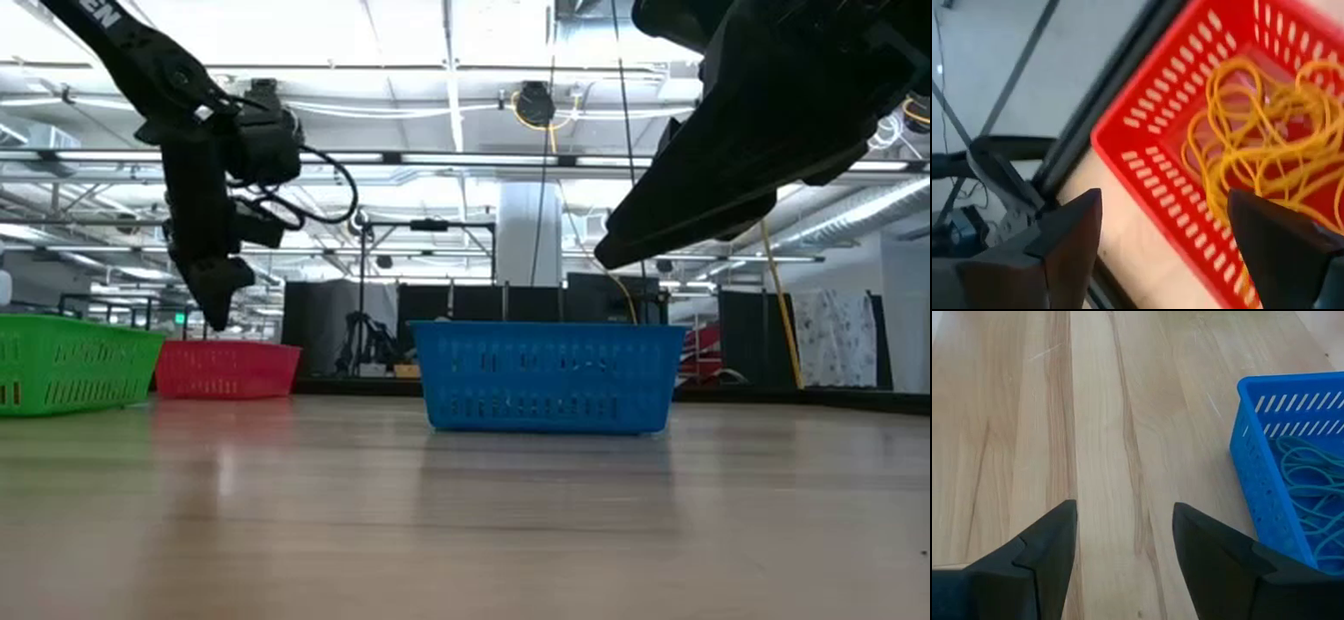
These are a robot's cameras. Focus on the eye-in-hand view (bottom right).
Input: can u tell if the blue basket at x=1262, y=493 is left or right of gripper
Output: Right, that's it.
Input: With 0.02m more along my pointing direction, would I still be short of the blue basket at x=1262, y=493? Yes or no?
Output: Yes
